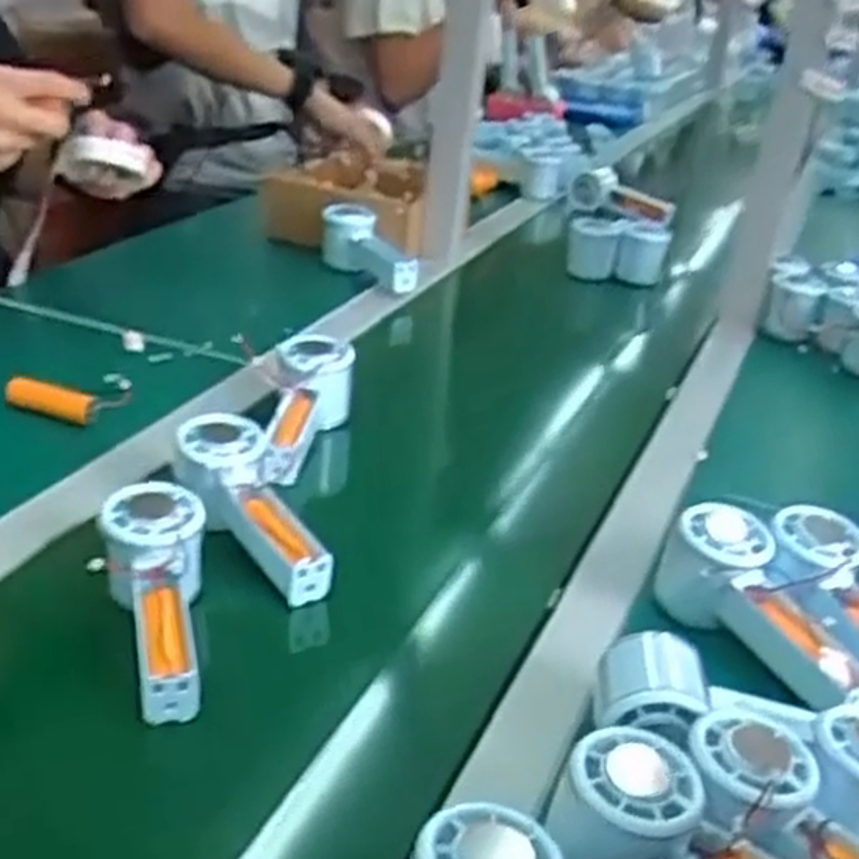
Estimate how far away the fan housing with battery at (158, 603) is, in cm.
58.9
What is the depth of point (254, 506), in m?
0.653
